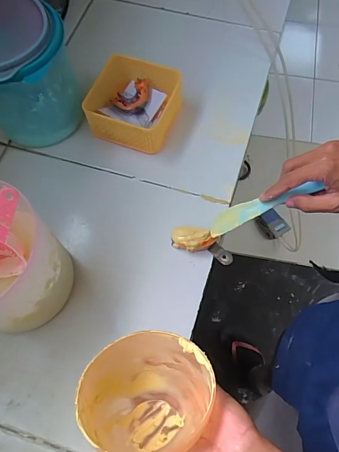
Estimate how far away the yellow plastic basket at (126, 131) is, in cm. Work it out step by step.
Opposite edges: (90, 89), (177, 117)
Real size ≈ 15.6 cm
Size in the image = √((177 - 90)² + (117 - 89)²) = 91 px
Focal length ≈ 340 px
Distance = focal length × real size / size in the image = 340 × 15.6 / 91 = 58.3 cm
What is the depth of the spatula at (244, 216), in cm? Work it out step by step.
Opposite edges: (172, 245), (324, 186)
Real size ≈ 21.8 cm
Size in the image = √((324 - 172)² + (245 - 186)²) = 163 px
Distance = focal length × real size / size in the image = 340 × 21.8 / 163 = 45.5 cm
